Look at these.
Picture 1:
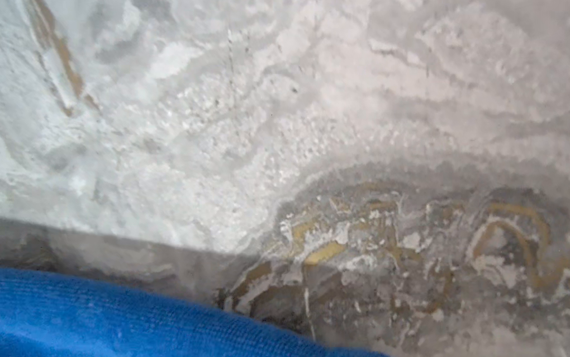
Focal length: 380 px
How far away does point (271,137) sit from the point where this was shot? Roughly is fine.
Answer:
11 cm
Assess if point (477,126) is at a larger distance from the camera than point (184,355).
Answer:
no
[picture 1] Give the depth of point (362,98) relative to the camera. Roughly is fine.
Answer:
10 cm
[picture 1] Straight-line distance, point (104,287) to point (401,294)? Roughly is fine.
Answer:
10 cm
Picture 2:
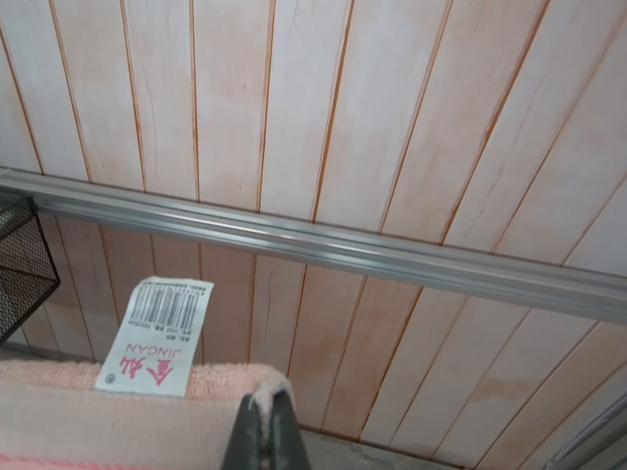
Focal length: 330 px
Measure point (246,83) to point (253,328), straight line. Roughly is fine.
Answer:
32 cm
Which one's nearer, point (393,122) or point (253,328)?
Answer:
point (393,122)
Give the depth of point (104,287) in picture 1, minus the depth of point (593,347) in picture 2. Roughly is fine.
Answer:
-31 cm
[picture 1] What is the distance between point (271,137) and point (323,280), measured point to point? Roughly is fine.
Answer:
4 cm
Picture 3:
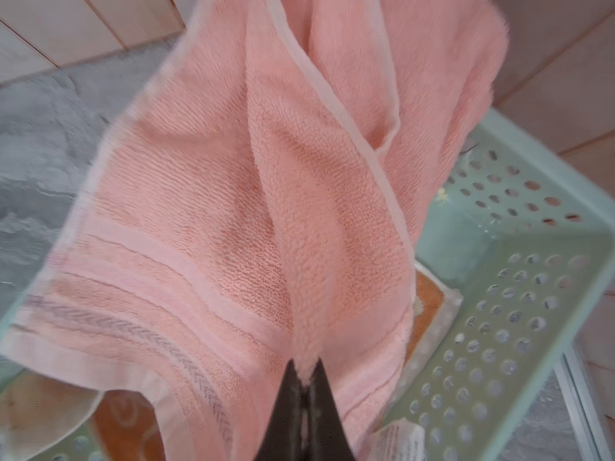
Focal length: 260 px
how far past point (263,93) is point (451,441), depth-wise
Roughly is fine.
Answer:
3 cm
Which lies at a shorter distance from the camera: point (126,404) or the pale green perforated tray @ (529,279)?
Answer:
the pale green perforated tray @ (529,279)
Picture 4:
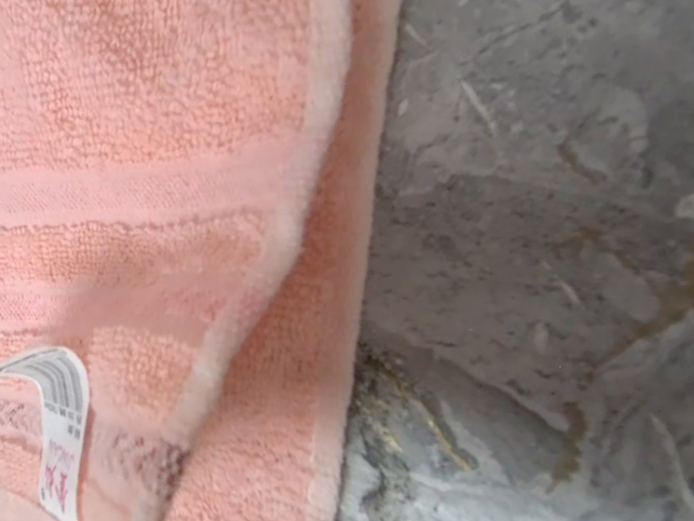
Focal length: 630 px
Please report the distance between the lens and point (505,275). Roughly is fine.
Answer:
13 cm
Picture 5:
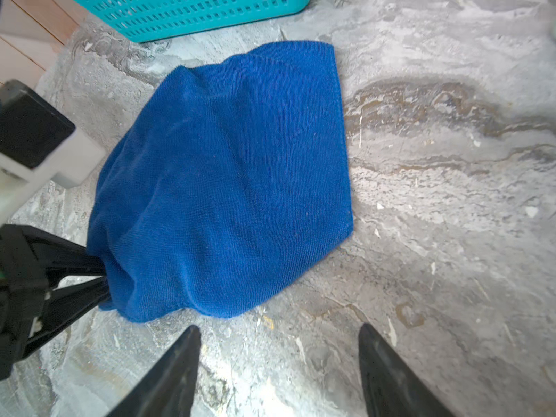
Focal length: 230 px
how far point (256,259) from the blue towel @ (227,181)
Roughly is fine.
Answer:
6 cm
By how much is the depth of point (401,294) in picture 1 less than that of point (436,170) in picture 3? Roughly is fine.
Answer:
4 cm
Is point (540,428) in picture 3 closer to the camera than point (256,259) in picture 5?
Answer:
no
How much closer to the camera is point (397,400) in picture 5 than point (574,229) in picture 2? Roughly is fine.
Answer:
29 cm
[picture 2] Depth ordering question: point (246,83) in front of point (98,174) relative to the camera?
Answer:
yes
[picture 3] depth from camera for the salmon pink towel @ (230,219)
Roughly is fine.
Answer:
15 cm
